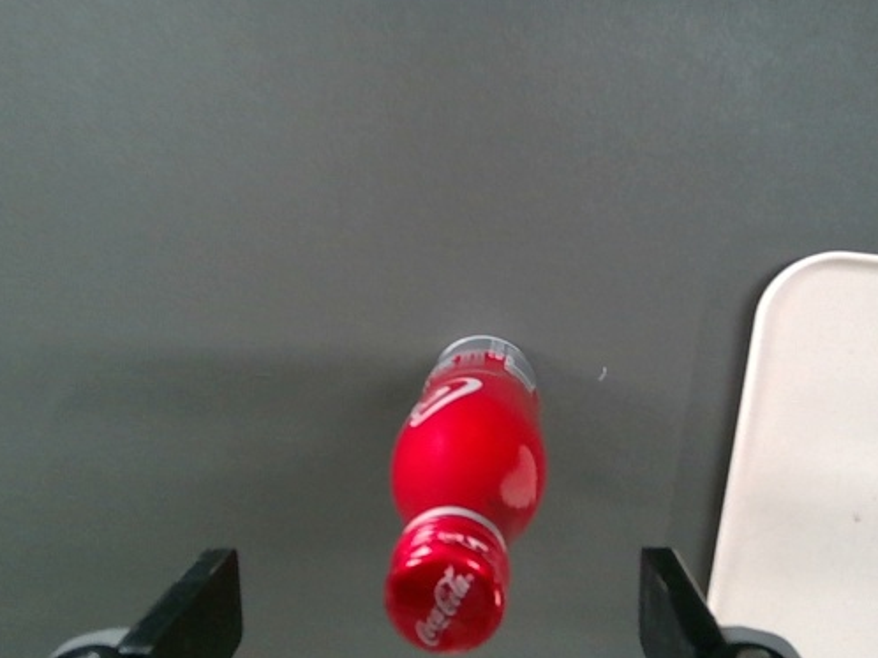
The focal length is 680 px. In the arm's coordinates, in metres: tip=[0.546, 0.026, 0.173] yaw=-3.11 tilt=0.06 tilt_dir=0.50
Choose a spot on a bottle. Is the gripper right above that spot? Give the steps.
Bottle: pixel (469, 454)
Going straight down, the gripper lands at: (432, 560)
Gap right in the picture: about 0.005 m
Gap up in the picture: about 0.009 m
Picture right, in the arm's axes = (cos(yaw), sin(yaw)) = (cos(-3.11), sin(-3.11)) = (-1.000, -0.032)
Picture up, in the arm's axes = (-sin(yaw), cos(yaw)) = (0.032, -1.000)
Move = gap right * picture right + gap up * picture up = 0.005 * (-1.000, -0.032) + 0.009 * (0.032, -1.000) = (-0.005, -0.009) m
New position = tip + move = (0.546, 0.026) + (-0.005, -0.009) = (0.541, 0.017) m
Distance to move = sqrt((-0.005)^2 + (-0.009)^2) = 0.010 m
Lined up (within 0.02 m)? 0.010 < 0.02, so yes
